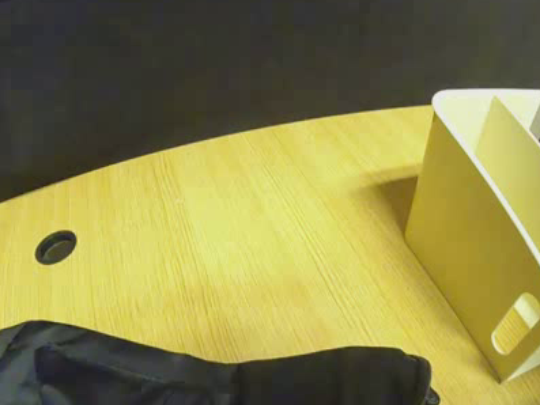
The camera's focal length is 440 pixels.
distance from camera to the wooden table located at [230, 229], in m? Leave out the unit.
0.511
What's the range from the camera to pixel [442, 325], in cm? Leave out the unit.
39.5
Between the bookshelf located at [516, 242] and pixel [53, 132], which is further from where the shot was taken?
pixel [53, 132]
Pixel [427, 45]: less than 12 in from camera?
no
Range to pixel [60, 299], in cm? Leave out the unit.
44.1
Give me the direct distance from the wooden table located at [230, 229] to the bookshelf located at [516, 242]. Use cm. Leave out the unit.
31.8
